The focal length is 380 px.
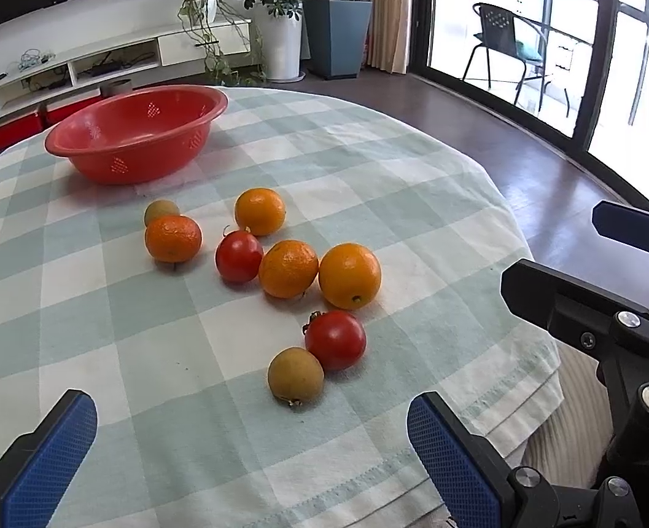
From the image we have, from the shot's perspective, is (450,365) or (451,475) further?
(450,365)

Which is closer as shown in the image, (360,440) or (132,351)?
(360,440)

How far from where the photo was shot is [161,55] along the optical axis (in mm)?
1685

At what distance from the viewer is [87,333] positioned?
0.654 ft

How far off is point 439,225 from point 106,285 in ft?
0.868

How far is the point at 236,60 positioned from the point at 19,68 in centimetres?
128.5

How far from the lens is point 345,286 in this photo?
218 mm

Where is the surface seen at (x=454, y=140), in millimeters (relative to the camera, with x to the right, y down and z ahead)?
(651, -598, 1719)

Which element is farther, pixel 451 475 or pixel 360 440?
pixel 360 440

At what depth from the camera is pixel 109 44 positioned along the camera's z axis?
156.6cm

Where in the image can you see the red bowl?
(139, 134)

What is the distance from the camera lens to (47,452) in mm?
63

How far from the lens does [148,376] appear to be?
0.602 feet

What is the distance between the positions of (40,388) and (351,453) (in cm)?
17.7

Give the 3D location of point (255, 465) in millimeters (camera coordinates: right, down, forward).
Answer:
(-28, 91, 153)

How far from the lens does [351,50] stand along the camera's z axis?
2182mm

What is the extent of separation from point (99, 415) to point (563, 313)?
20.8cm

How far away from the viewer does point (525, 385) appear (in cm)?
19.4
